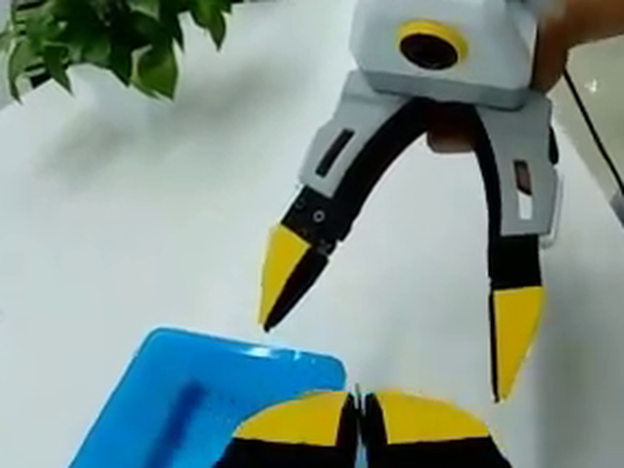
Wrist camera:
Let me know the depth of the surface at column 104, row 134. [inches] It's about 27.5 inches away.
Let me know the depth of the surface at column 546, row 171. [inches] It's about 7.0 inches away.
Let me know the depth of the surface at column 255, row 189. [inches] It's about 19.6 inches away.
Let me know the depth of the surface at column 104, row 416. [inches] It's about 8.7 inches away.
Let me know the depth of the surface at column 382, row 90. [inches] It's about 8.2 inches away.
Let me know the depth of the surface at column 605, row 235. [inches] It's about 14.1 inches away.
